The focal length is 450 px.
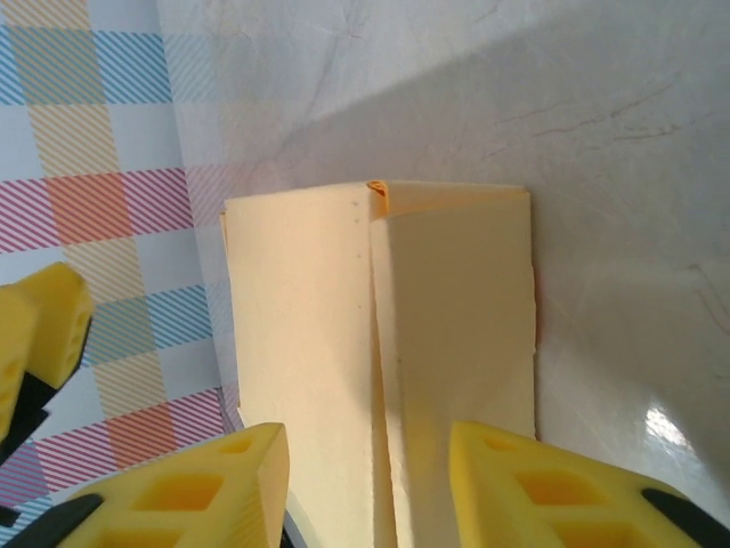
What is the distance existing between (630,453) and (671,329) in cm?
3.0

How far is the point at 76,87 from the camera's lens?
0.56 meters

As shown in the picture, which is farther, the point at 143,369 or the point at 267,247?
the point at 143,369

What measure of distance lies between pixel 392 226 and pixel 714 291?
5.5 centimetres

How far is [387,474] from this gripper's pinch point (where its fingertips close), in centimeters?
0.9

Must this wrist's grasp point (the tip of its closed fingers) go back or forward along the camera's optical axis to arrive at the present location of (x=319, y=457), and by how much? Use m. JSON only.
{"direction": "forward", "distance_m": 0.034}

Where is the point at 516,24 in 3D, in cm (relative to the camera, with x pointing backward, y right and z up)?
(-9.8, 3.4, 5.5)

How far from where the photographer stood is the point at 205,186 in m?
0.46

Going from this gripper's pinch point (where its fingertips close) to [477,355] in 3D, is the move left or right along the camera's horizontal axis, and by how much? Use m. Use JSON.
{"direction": "right", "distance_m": 0.024}

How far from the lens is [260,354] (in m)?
0.18

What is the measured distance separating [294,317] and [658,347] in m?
0.09

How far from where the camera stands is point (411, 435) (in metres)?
0.09

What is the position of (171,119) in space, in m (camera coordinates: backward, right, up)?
(-0.619, -0.261, 0.217)

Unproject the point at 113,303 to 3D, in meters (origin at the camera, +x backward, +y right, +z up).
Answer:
(-0.626, -0.346, -0.039)

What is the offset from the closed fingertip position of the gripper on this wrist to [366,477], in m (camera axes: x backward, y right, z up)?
(-0.006, 0.000, -0.010)

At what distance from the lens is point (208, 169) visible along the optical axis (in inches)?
17.04

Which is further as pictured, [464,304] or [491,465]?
[464,304]

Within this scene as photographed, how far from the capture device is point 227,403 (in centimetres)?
64.5

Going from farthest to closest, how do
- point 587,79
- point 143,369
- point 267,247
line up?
point 143,369 > point 267,247 > point 587,79

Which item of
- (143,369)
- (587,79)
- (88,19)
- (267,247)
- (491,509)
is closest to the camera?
(491,509)

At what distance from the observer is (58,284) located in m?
0.21

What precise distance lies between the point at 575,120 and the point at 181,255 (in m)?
0.65

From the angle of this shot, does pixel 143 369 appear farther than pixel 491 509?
Yes

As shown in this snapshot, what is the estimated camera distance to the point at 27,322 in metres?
0.17

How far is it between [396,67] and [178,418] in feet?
2.30

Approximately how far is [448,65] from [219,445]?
0.11m

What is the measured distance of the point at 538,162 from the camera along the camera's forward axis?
100 millimetres
